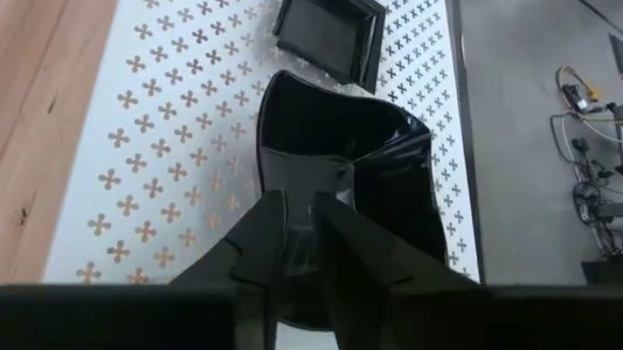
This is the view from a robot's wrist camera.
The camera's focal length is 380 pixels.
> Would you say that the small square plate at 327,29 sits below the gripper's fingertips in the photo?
Nope.
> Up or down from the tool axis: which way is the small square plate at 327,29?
Up.
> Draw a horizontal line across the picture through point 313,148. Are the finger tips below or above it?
Below.
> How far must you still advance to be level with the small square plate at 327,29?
0.118 m.
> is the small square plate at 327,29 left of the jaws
nope
